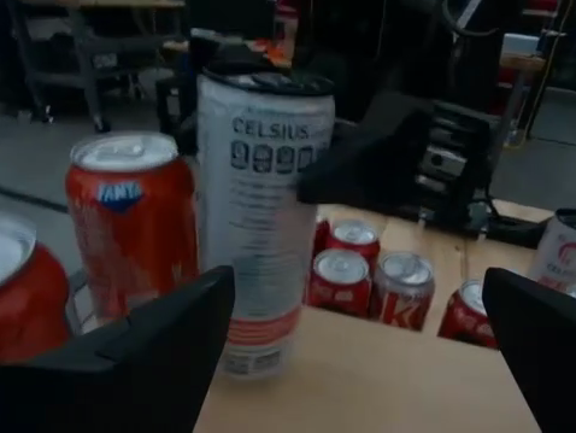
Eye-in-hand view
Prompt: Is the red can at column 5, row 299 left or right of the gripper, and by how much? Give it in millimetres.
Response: 113 millimetres to the left.

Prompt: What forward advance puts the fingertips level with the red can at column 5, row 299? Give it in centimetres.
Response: 1.0 centimetres.

